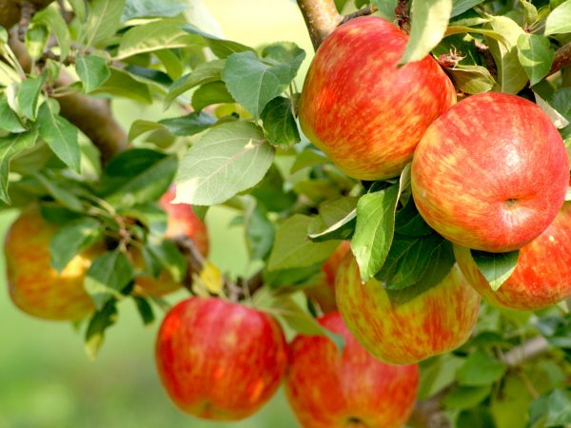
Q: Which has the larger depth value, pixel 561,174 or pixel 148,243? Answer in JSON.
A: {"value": "pixel 148,243"}
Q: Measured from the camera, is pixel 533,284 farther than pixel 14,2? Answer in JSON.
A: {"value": false}
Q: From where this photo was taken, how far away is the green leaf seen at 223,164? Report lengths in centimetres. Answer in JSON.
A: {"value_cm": 67.9}
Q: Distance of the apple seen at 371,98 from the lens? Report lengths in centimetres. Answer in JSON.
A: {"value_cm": 64.2}
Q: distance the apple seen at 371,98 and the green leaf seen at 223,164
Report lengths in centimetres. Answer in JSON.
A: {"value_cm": 8.7}
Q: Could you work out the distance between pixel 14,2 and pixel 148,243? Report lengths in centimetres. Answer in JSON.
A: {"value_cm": 18.6}
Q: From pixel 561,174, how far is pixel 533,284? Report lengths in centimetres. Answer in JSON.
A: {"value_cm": 6.7}
